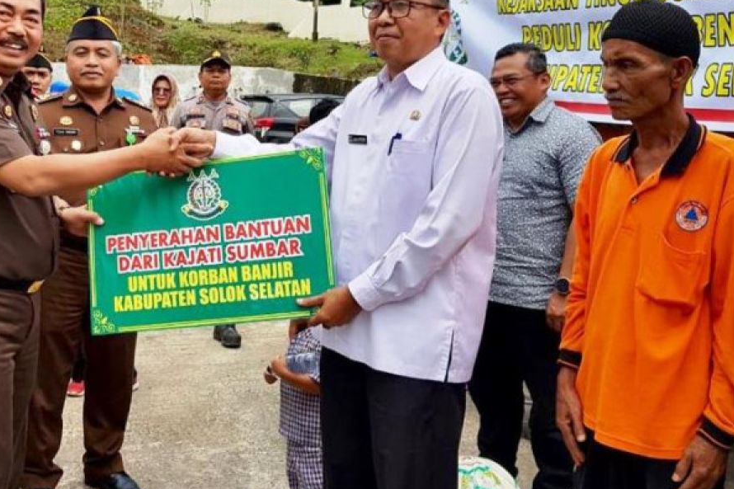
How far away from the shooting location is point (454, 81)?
2.26 m

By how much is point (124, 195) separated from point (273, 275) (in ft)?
1.81

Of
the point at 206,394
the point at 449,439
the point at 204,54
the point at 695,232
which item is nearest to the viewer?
the point at 695,232

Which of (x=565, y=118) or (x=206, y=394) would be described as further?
(x=206, y=394)

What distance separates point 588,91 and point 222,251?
2.53 m

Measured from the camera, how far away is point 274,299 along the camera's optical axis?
2368 mm

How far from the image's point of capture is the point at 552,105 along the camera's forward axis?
363cm

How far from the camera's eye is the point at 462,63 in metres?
5.02

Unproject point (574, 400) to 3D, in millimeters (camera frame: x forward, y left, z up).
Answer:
(2286, -602, -453)

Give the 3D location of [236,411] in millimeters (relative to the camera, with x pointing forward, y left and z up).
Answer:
(4705, 803, -1020)

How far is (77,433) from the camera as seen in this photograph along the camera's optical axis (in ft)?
14.3

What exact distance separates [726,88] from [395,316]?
6.77ft

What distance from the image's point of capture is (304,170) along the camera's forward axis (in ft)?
7.75

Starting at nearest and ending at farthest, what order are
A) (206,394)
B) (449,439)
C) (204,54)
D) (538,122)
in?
(449,439)
(538,122)
(206,394)
(204,54)

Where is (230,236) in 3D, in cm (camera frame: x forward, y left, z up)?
(237, 43, 3)

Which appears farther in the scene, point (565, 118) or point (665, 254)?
point (565, 118)

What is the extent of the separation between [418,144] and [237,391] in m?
3.21

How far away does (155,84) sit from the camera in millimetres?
7553

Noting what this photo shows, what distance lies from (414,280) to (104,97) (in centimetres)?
231

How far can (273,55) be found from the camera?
87.7ft

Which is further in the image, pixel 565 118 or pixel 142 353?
pixel 142 353

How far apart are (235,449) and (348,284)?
228cm

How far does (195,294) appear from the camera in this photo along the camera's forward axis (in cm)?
240
